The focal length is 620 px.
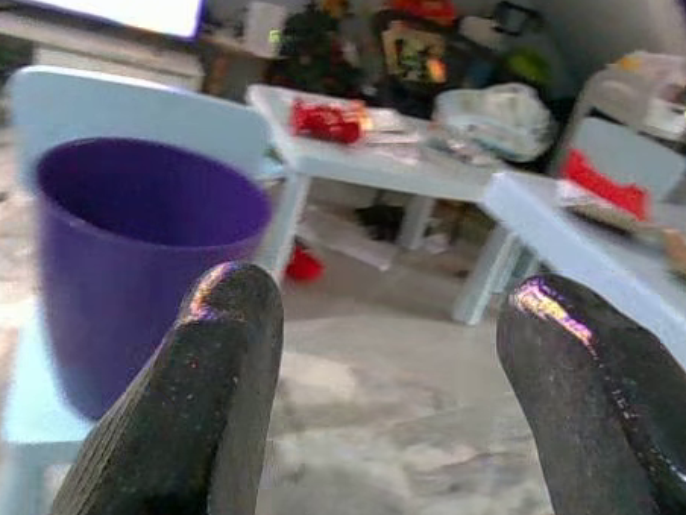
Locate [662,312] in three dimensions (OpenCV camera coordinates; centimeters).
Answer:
(25.8, 4.4, 49.7)

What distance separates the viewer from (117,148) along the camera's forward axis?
0.825m

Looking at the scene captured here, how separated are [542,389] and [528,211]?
57.5cm

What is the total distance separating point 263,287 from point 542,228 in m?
0.569

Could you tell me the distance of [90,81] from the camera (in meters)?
0.874

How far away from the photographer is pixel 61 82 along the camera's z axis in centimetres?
86.1

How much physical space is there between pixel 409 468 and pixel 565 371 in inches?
50.56

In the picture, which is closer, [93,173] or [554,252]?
[554,252]

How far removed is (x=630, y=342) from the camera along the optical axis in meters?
0.075

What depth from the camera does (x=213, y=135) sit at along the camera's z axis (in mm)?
960

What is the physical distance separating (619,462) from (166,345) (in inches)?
2.03

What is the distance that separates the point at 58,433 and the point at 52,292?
0.603 ft

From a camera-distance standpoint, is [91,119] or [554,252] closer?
[554,252]

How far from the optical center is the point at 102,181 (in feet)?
2.718

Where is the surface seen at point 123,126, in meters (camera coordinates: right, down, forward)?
(-0.324, -0.194, 0.907)

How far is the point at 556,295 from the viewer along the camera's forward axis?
0.295 ft

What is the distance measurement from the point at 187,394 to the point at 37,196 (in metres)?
0.717

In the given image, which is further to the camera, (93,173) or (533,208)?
(93,173)

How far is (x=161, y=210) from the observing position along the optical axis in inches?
34.63

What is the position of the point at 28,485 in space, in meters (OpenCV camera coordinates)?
(-0.403, 0.291, 0.797)

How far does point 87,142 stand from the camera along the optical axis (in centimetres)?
79.7
